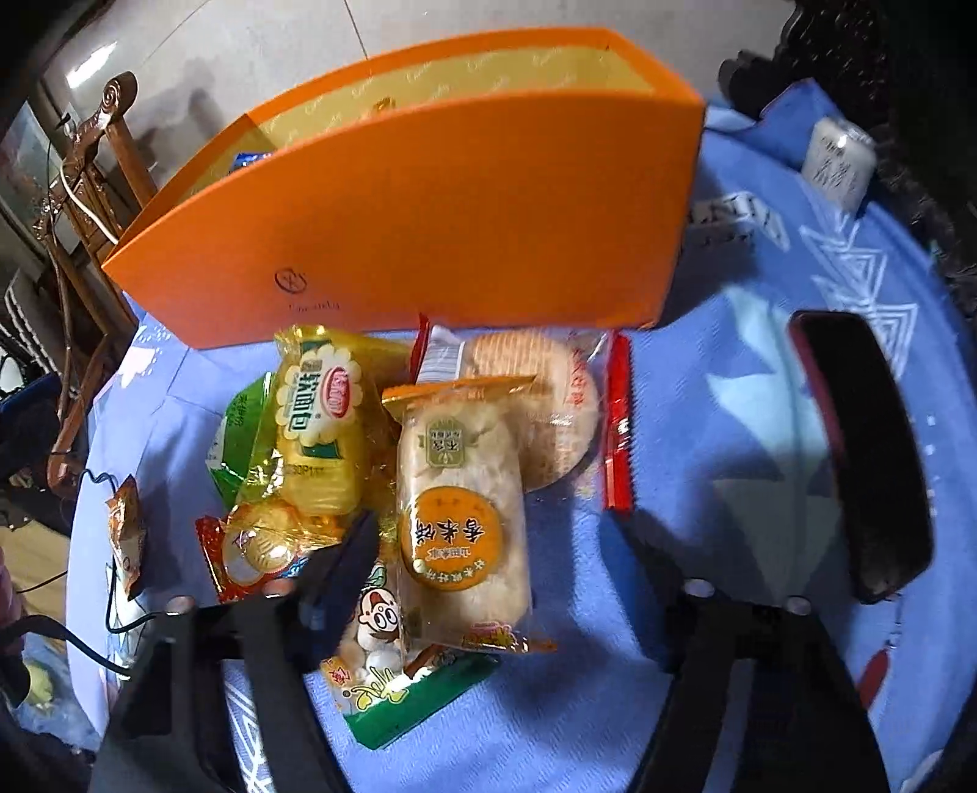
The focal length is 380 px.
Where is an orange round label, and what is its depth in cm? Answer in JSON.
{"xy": [452, 527], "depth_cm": 11.0}
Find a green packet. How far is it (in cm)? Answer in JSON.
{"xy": [229, 458], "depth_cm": 13.9}
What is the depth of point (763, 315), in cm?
16.0
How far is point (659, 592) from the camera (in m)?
0.071
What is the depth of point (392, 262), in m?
0.145
